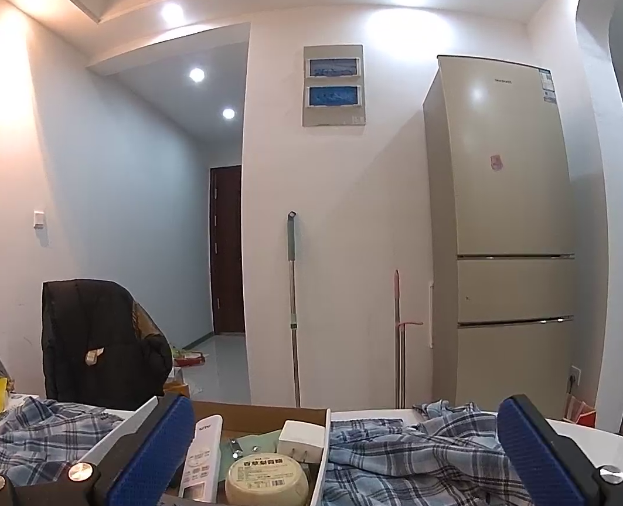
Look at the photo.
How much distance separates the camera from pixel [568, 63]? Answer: 51.9 in
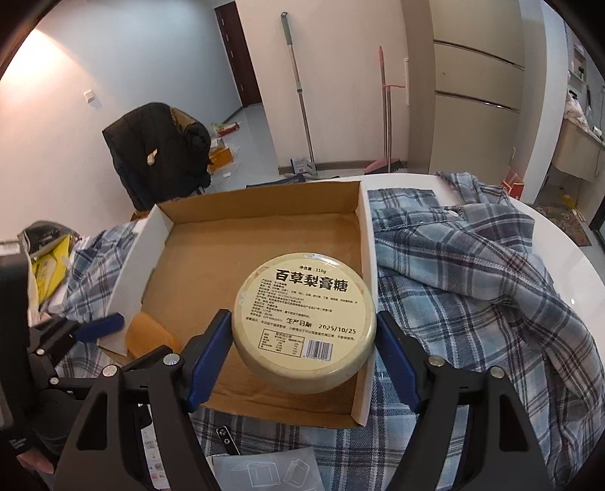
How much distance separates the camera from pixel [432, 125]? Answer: 33.2 in
